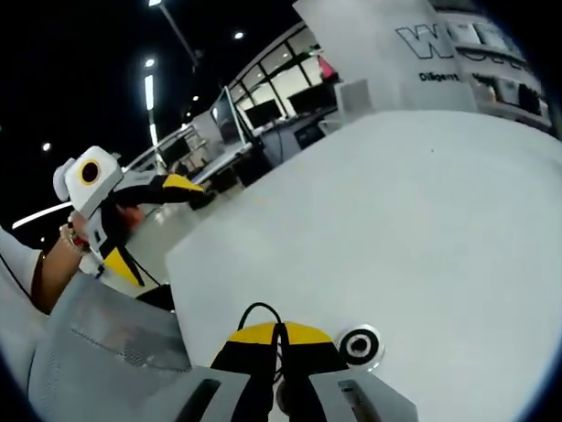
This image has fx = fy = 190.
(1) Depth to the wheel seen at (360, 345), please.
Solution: 11.0 cm
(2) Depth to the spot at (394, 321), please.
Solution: 12.8 cm
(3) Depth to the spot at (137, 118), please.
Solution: 293.2 cm
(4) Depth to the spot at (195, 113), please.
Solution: 466.5 cm
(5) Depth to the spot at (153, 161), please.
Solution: 447.8 cm
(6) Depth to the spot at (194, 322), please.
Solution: 22.3 cm
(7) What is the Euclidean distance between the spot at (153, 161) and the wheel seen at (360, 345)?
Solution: 589.1 cm
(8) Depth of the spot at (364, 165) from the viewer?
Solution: 40.6 cm
